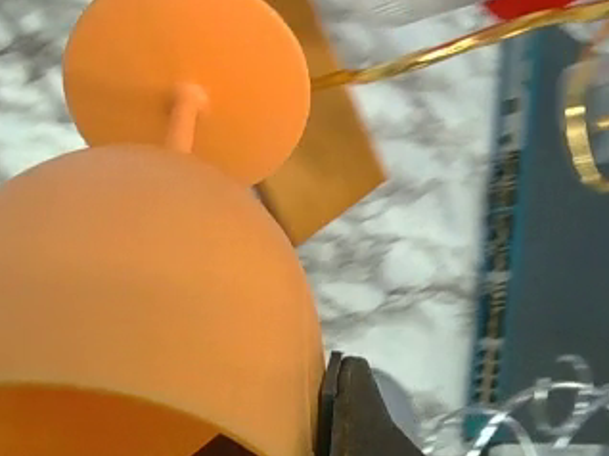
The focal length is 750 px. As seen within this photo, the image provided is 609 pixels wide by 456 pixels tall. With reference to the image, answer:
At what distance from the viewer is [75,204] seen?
11.3 cm

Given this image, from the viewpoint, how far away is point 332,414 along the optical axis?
108 mm

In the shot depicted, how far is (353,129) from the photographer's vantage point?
639 mm

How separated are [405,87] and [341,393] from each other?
2.026 feet

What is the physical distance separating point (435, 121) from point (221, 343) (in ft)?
2.165

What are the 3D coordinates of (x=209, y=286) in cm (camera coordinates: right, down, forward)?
(-1.3, 0.8, 10.6)

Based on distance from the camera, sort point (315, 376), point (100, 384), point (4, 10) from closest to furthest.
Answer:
1. point (100, 384)
2. point (315, 376)
3. point (4, 10)

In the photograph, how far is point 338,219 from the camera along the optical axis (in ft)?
2.131

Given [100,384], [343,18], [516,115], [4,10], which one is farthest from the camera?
[516,115]

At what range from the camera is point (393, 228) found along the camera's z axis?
69.0 centimetres

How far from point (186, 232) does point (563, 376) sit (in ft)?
2.418

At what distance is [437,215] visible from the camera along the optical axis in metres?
0.728

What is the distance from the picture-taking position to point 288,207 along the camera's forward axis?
1.944ft

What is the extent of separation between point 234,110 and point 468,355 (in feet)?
2.012

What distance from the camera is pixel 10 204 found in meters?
0.117

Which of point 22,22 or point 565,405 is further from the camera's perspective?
point 565,405

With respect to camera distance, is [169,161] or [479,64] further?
[479,64]

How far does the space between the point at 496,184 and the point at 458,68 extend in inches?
4.89

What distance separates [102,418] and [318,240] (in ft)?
1.643

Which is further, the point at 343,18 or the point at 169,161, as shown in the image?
the point at 343,18

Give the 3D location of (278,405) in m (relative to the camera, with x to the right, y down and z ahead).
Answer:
(-0.003, 0.024, 0.099)

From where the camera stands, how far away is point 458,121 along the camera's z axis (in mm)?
753

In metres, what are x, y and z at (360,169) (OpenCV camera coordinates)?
(0.049, -0.049, 0.641)
